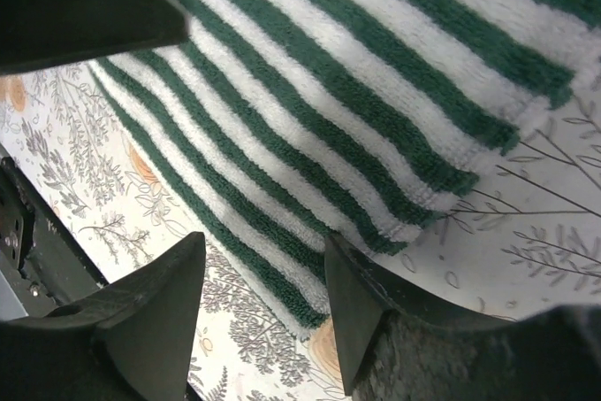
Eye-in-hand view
The lateral shift required before the jaws line up with the striped towel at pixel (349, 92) is 3.0 cm right.
Projected onto the approach axis, the distance from the fingertips to the striped towel comes to 3.0 cm.
